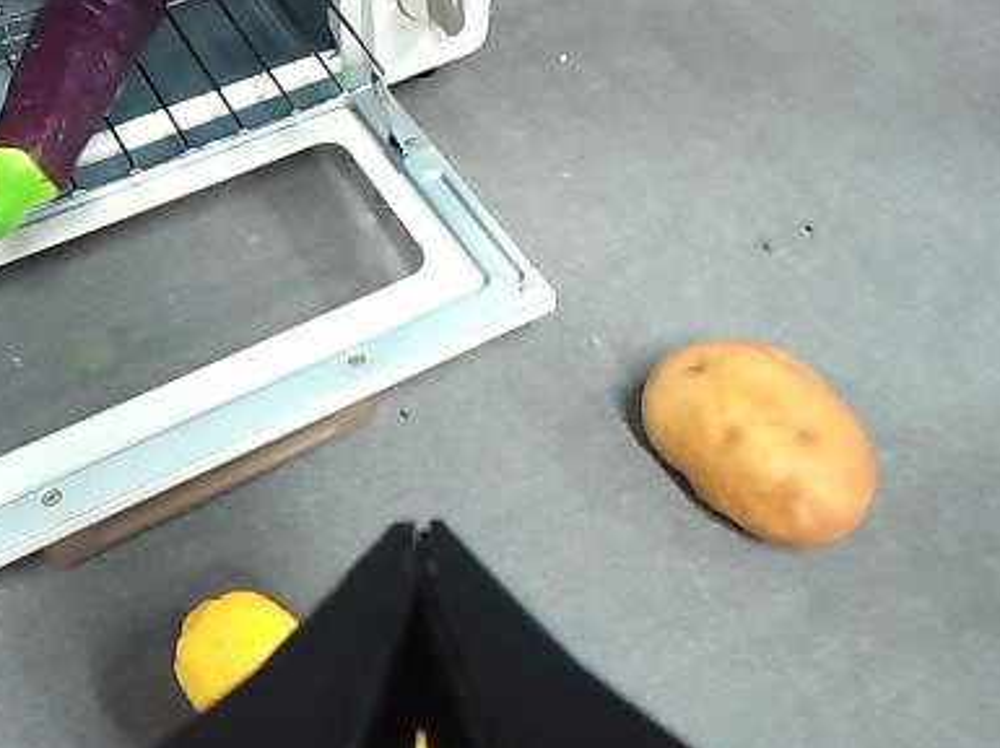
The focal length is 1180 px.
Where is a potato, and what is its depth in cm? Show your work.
Position in the image: (741, 414)
Endpoints: (679, 351), (848, 531)
Size in pixels = √((848 - 679)² + (531 - 351)²) = 247 px
True size ≈ 9.0 cm
Distance from the camera = focal length × true size / size in pixels = 1180 × 9.0 / 247 = 43.0 cm
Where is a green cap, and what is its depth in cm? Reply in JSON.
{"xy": [14, 180], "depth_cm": 42.8}
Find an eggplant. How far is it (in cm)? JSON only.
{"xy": [105, 3], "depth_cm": 47.8}
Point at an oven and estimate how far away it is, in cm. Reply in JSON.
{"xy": [261, 250], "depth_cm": 54.3}
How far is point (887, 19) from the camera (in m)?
0.64
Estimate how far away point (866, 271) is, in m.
0.54
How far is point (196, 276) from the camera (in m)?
0.53
